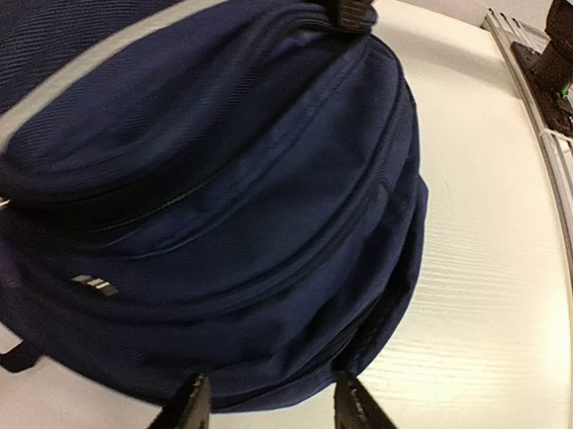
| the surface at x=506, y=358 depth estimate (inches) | 8 |
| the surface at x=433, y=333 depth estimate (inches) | 9 |
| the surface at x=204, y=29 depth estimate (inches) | 4 |
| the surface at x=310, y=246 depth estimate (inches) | 5 |
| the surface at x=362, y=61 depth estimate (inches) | 7 |
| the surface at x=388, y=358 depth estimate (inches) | 8 |
